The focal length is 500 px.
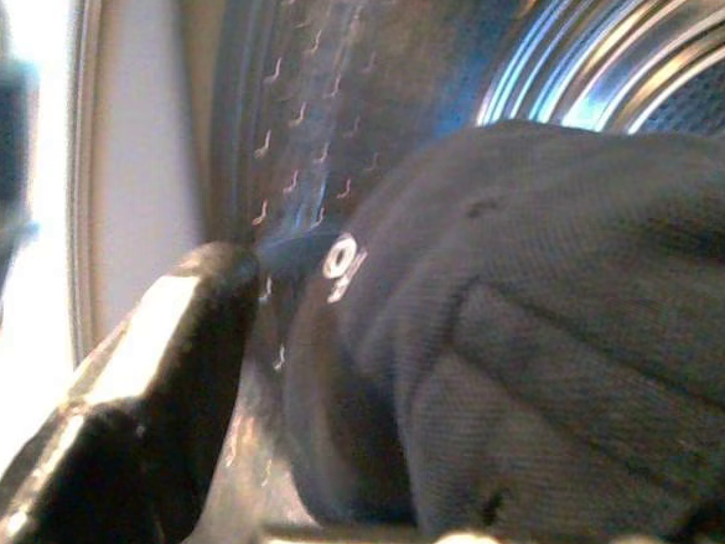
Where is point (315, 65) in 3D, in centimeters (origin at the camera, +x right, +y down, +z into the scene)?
(-3.6, -15.7, 37.7)

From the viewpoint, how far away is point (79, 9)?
0.217 meters

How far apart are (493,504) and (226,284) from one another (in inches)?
1.91

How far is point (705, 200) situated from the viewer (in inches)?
2.42

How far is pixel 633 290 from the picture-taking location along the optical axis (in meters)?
0.064

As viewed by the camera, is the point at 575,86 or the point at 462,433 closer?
the point at 462,433

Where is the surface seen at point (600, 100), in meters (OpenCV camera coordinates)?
(0.252, -0.181, 0.532)

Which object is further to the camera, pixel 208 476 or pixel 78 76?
pixel 78 76

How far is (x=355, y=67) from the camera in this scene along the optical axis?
0.414m

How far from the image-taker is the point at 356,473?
98 millimetres

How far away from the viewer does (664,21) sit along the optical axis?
0.496 metres

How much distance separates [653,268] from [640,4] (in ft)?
1.837

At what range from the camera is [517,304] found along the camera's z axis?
0.068 metres

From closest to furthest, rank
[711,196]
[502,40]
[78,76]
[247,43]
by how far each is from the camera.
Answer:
[711,196], [78,76], [247,43], [502,40]

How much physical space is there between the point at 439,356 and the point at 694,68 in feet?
1.848

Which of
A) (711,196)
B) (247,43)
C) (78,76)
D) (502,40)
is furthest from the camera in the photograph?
(502,40)

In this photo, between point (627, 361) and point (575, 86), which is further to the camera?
point (575, 86)

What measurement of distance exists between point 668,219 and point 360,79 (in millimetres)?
394

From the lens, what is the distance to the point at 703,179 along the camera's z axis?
0.204 ft

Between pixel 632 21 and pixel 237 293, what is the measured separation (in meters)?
0.575

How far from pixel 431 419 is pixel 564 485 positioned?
0.018m

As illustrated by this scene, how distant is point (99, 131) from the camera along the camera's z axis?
0.762ft

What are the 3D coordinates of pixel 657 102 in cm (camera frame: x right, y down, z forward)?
(29.6, -17.0, 50.5)
